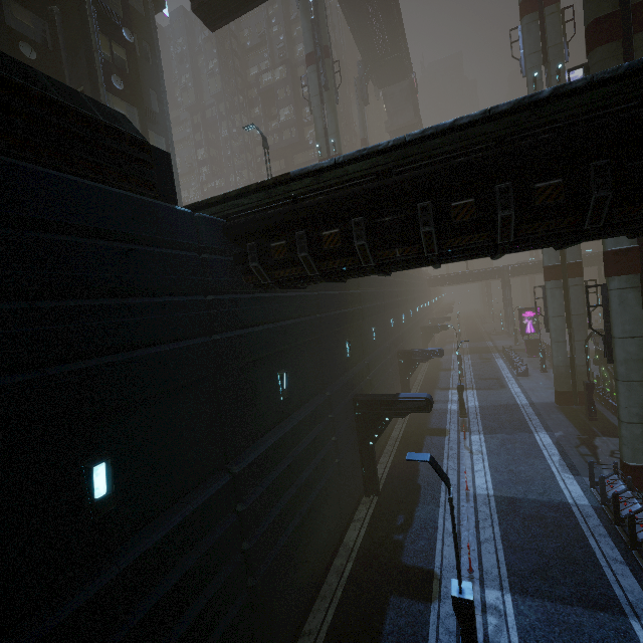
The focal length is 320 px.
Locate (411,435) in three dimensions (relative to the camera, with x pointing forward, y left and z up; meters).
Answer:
(21.70, -6.07, -7.70)

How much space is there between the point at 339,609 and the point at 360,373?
9423 millimetres

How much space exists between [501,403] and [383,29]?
4328 centimetres

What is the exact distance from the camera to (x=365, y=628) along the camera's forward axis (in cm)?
937

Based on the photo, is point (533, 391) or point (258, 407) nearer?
point (258, 407)

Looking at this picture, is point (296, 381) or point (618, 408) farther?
point (618, 408)

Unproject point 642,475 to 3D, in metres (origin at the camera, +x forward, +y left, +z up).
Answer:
(13.36, -13.34, -6.41)

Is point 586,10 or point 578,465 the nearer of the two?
point 586,10

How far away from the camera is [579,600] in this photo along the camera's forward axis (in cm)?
939

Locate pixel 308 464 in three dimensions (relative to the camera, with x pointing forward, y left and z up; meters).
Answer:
(10.79, 0.42, -4.80)

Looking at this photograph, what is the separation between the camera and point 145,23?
20438 mm

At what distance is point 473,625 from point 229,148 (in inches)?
2333

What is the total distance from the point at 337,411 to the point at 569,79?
55.3 ft

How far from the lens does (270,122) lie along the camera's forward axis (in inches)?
2018

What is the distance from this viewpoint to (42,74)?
5512mm

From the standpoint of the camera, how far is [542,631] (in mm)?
8688

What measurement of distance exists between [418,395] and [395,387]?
416 inches

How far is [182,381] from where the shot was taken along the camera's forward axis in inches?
250

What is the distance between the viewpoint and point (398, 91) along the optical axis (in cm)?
5050

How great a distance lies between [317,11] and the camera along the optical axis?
87.9ft

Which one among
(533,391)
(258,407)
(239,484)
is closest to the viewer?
(239,484)

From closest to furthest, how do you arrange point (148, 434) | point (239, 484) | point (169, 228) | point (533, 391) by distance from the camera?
point (148, 434)
point (169, 228)
point (239, 484)
point (533, 391)

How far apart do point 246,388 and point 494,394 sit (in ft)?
85.0
